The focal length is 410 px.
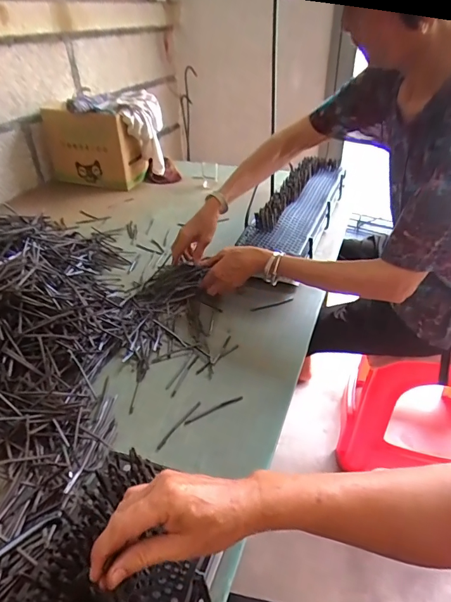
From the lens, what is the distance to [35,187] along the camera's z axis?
146.7 cm

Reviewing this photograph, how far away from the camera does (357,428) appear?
44.65 inches

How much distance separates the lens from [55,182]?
1491 millimetres

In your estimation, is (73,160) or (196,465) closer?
(196,465)

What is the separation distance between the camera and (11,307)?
65.6 cm

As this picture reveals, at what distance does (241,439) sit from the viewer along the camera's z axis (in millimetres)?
585

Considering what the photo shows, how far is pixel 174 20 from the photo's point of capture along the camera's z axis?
6.766ft

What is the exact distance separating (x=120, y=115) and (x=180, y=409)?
3.466ft

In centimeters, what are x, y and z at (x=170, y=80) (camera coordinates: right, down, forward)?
(-30.1, -120.9, 225.9)

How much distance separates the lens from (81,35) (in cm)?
153.9

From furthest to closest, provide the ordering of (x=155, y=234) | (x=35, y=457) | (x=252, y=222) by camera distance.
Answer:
(x=155, y=234) > (x=252, y=222) > (x=35, y=457)

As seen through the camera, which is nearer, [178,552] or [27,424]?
[178,552]

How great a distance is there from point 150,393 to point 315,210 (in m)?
0.661

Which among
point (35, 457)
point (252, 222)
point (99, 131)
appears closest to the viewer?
point (35, 457)

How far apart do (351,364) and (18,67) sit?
147.2 centimetres

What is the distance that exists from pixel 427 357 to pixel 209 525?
77.7cm

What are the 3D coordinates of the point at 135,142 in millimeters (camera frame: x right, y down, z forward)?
(-306, -536, 1394)

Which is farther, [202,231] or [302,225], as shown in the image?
[302,225]

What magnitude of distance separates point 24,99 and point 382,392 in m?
1.453

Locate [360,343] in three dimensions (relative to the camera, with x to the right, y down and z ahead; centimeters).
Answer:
(30.3, 9.5, 92.5)

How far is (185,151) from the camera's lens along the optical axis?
7.926ft

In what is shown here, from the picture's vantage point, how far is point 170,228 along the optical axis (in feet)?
3.906

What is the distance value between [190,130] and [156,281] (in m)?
1.581
